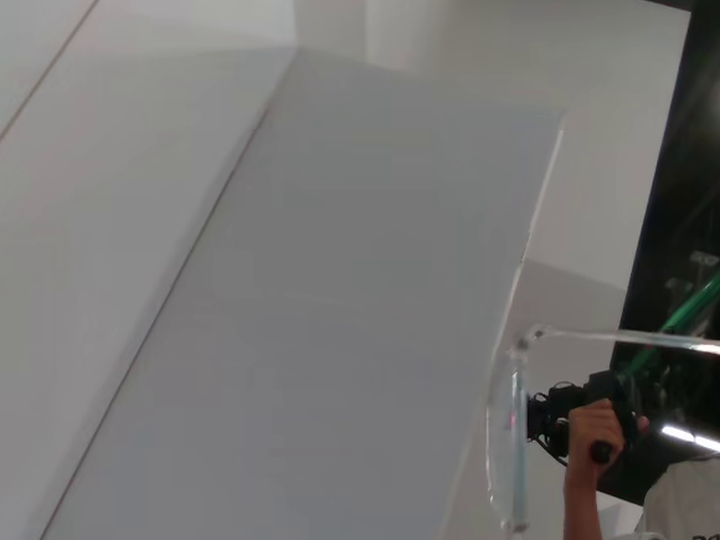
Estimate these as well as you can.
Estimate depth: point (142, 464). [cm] 78.4 centimetres.
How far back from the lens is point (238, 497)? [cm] 77.1 centimetres.
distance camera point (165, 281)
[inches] 33.4 inches.
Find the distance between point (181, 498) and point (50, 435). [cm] 14.8 centimetres.
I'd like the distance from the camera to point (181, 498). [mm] 770 millimetres.
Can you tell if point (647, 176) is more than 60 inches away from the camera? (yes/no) Yes.
